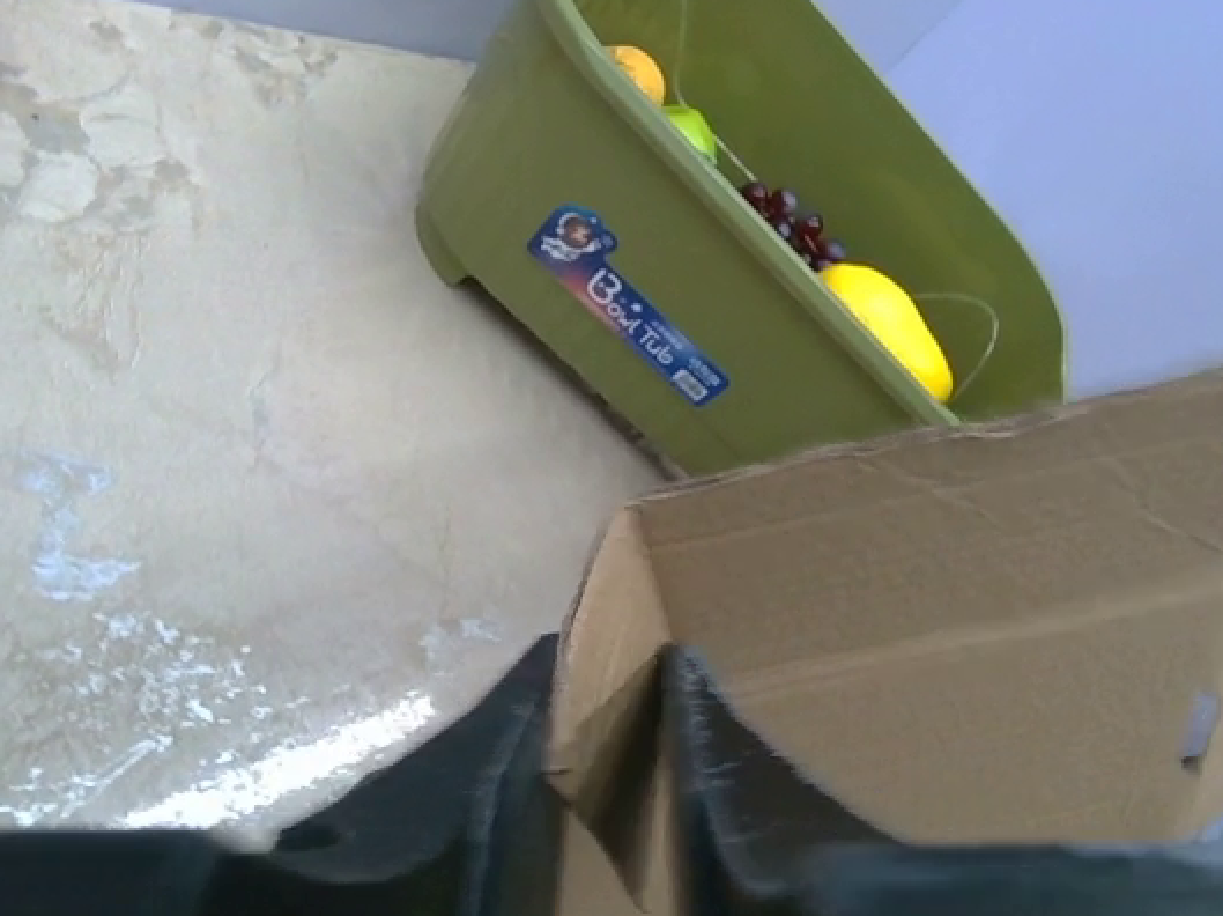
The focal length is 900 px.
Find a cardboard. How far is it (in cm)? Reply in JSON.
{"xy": [1064, 623], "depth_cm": 18.7}
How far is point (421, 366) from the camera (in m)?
0.454
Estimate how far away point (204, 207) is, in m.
0.412
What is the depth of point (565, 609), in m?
0.444
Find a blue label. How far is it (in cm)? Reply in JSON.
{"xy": [572, 244], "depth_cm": 43.2}
